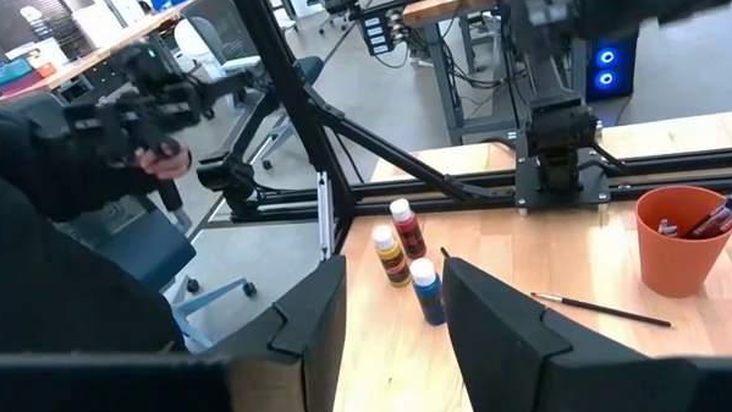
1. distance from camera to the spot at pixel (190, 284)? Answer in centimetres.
204.9 cm.
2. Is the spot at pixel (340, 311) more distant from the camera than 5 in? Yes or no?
No.
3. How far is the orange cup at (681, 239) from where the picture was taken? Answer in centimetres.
38.7 cm.
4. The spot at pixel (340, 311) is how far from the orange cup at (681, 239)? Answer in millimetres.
433 mm.
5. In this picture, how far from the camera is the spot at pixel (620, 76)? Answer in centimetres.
203.7 cm.
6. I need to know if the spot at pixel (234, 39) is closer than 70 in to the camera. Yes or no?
No.
